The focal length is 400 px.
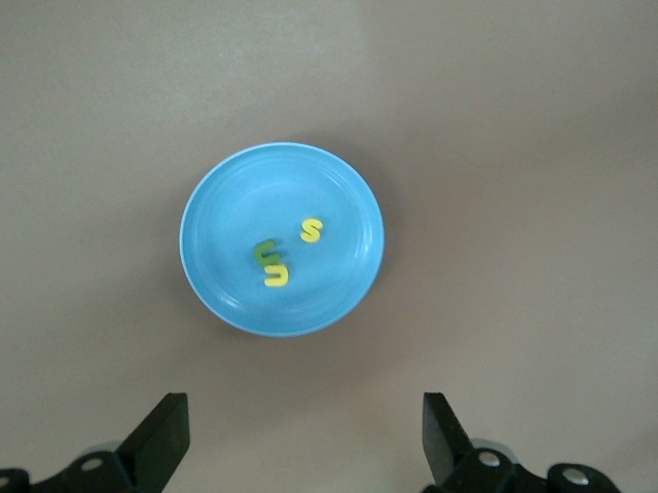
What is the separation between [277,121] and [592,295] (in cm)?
44.8

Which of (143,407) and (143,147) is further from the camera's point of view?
(143,407)

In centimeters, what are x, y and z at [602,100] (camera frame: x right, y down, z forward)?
(29.4, -16.4, 42.9)

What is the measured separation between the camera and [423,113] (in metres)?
0.399

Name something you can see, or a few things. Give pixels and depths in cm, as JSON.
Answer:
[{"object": "blue plate", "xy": [236, 205], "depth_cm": 38.9}, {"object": "yellow arch", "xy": [276, 275], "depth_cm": 41.9}, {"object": "green arch", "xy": [264, 252], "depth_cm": 41.0}]

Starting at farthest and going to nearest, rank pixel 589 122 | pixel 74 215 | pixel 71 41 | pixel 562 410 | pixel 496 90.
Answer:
pixel 562 410 → pixel 589 122 → pixel 496 90 → pixel 74 215 → pixel 71 41

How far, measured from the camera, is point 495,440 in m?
0.559

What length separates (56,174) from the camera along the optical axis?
0.358 meters

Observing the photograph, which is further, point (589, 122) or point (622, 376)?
point (622, 376)

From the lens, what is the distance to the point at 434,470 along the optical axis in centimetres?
13.2

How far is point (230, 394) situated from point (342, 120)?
329mm

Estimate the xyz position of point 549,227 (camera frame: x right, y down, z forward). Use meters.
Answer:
(0.256, -0.028, 0.466)

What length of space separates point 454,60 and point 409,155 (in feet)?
0.329

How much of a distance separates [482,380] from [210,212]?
402 millimetres

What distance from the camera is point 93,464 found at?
103 millimetres

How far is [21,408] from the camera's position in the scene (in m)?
0.422

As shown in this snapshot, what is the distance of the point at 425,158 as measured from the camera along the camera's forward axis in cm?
41.4

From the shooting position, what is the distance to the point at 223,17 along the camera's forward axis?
1.126ft
